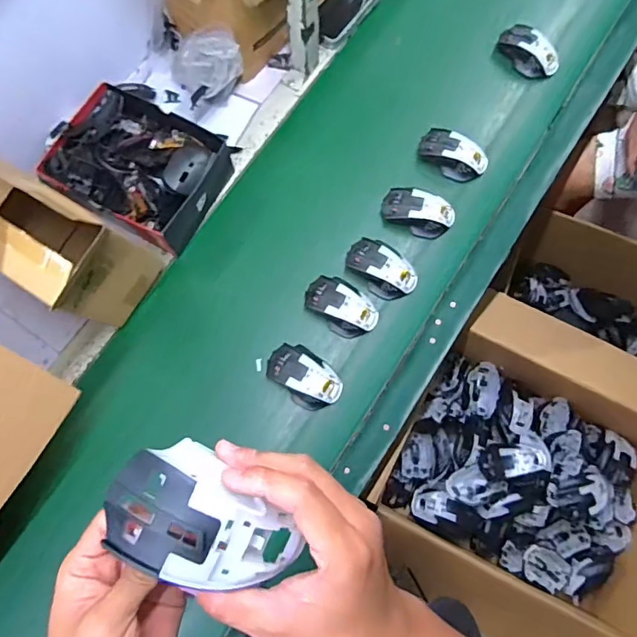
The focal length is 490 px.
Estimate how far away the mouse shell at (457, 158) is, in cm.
83.0
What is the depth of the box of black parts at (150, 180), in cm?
80.1
